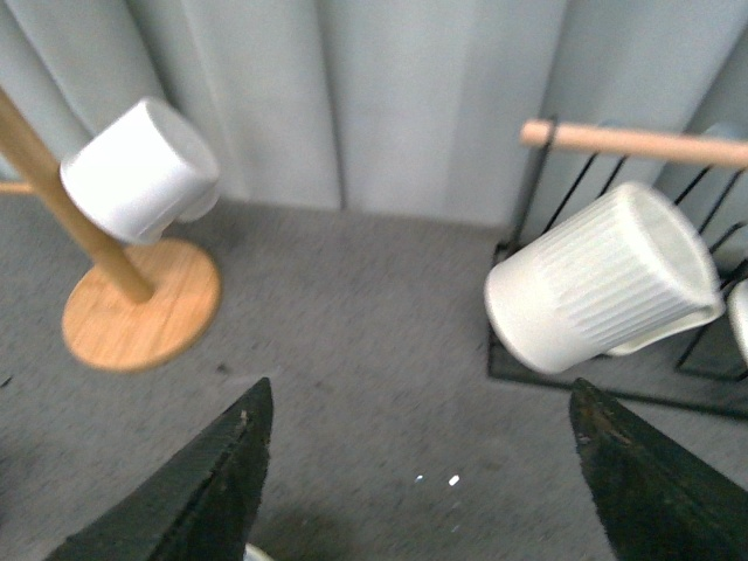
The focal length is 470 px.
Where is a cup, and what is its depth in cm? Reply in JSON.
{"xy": [622, 277], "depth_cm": 22.7}
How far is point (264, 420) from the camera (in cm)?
9.1
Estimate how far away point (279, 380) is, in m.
0.359
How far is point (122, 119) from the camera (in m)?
0.286
